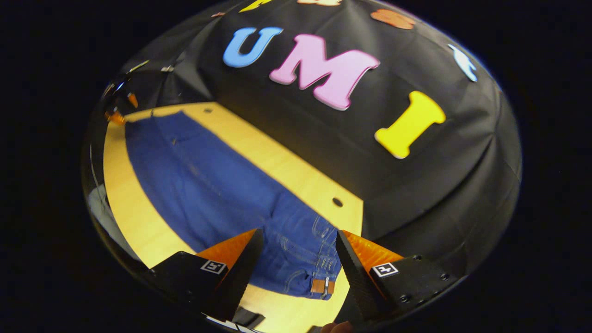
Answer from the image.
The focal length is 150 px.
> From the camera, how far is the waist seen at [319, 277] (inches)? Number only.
10.2
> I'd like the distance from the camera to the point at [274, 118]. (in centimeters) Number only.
62.7
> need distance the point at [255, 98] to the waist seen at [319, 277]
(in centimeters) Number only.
78.4
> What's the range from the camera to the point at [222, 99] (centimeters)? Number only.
63.5
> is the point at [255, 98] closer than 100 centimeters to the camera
Yep.
